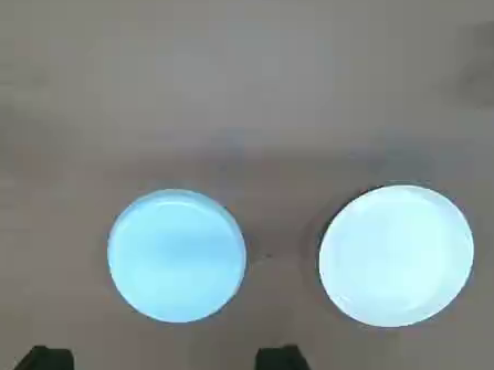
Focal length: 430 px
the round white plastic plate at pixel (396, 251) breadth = 18.8 centimetres
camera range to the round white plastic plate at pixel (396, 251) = 54.0 centimetres
